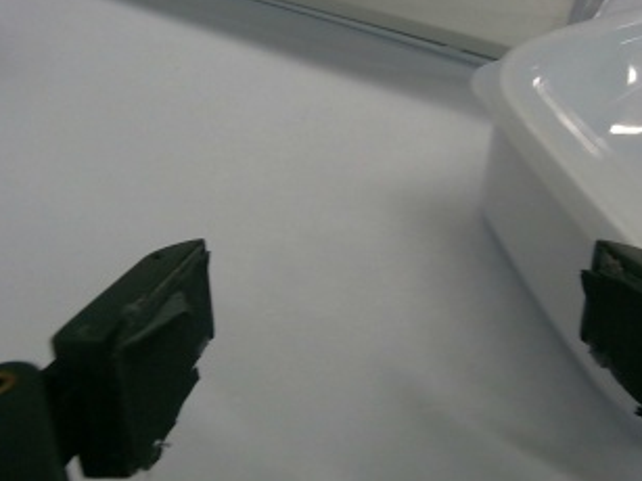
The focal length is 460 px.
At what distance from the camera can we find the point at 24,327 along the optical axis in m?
0.19

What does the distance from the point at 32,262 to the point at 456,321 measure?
18.2 cm

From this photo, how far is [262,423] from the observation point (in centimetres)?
15.3

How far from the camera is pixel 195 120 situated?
0.25 metres

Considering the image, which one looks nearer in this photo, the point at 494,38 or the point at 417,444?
the point at 417,444

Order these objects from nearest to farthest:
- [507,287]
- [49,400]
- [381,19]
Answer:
[49,400]
[507,287]
[381,19]

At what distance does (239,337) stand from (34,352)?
0.261 feet

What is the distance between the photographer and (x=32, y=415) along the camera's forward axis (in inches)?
2.31

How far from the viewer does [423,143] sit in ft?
0.72

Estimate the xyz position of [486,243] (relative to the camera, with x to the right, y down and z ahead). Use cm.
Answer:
(6.8, 0.1, 18.1)

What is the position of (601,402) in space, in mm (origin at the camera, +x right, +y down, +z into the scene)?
(91, 52, 140)

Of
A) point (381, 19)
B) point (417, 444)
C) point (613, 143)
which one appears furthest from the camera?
point (381, 19)

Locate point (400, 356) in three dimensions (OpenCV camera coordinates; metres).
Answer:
(0.028, 0.041, 0.159)

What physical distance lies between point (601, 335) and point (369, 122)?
0.562 feet

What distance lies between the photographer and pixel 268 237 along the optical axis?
0.20m

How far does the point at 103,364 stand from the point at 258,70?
0.24 metres

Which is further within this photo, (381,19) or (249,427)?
(381,19)

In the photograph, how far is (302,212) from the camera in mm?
203

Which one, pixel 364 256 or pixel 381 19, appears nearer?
pixel 364 256

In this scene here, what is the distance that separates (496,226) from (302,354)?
94 mm

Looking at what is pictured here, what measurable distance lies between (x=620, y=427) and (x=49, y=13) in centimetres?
42.4

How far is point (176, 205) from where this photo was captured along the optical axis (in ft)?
0.71

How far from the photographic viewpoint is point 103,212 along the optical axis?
0.721 feet
